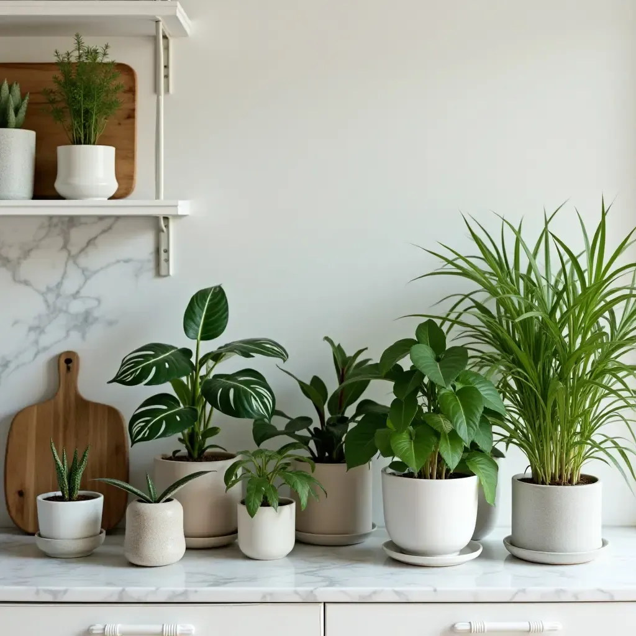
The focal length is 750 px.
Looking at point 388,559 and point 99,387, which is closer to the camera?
point 388,559

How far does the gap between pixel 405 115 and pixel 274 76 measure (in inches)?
12.6

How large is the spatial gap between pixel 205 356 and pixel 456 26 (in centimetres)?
97

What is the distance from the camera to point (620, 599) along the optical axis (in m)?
1.35

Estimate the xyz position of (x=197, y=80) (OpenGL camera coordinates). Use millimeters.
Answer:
(-285, 561, -1773)

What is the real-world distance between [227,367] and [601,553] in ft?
2.98

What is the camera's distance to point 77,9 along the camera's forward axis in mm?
1582

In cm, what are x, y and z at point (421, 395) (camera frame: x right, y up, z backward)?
(22, -16, -157)

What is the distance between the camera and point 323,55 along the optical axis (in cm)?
177

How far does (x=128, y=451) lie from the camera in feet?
5.82

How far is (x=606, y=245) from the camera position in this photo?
1.78 meters

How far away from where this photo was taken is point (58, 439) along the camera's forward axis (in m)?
1.76

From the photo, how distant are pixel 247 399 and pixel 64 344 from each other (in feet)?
1.84

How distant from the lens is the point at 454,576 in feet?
4.66

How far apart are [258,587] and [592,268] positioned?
2.99ft

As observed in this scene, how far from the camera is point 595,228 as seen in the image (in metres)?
1.78

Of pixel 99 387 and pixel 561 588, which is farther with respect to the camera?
pixel 99 387

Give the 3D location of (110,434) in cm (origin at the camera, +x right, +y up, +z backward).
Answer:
(-49, -27, -176)

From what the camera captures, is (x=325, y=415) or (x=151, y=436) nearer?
(x=151, y=436)

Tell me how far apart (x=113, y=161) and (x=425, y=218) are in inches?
28.5

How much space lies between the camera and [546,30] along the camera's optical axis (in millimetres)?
1765
